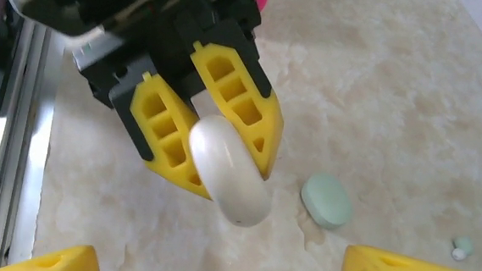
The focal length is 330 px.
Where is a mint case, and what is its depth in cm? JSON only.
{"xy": [325, 200], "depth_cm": 35.1}
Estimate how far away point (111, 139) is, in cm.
37.1
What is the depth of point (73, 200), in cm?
33.0
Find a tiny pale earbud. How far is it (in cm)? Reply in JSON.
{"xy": [461, 248], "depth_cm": 36.9}
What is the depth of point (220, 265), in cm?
32.4
